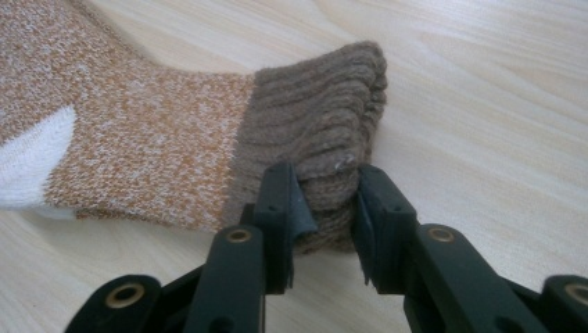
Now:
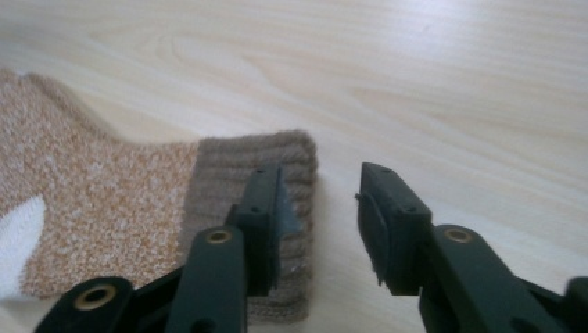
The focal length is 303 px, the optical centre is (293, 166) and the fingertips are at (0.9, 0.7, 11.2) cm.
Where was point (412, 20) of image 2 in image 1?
out of view
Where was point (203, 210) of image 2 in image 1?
[259, 139]
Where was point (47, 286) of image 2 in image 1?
[72, 198]
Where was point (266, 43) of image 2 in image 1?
out of view
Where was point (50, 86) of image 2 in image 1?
[79, 1]
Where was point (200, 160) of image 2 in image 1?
[256, 92]
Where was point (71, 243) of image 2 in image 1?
[98, 155]
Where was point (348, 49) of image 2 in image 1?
out of view
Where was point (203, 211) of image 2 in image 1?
[259, 141]
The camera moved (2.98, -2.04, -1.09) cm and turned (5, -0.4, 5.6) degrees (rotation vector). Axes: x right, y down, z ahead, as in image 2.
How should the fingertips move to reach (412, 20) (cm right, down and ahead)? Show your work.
Match in image 1: out of view, so can't triangulate
Depth by eye ≈ 20.5 cm
Right of the camera = (x − centre x) × depth ÷ focal length = (412 − 293) × 20.5 ÷ 303 = 8.1 cm
Down from the camera = (y − centre y) × depth ÷ focal length = (20 − 166) × 20.5 ÷ 303 = -9.9 cm
Offset = (right, down, depth) − fingertips = (8.1, -9.9, 20.5) − (0.9, 0.7, 11.2) = (7.2, -10.6, 9.3) cm
Would the fingertips close on that exact spot? no
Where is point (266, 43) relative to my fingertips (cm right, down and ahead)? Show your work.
Match in image 1: out of view, so can't triangulate
Depth by eye ≈ 22.2 cm
Right of the camera = (x − centre x) × depth ÷ focal length = (266 − 293) × 22.2 ÷ 303 = -2.0 cm
Down from the camera = (y − centre y) × depth ÷ focal length = (43 − 166) × 22.2 ÷ 303 = -9.0 cm
Offset = (right, down, depth) − fingertips = (-2.0, -9.0, 22.2) − (0.9, 0.7, 11.2) = (-2.9, -9.7, 11.0) cm
Would the fingertips close on that exact spot? no
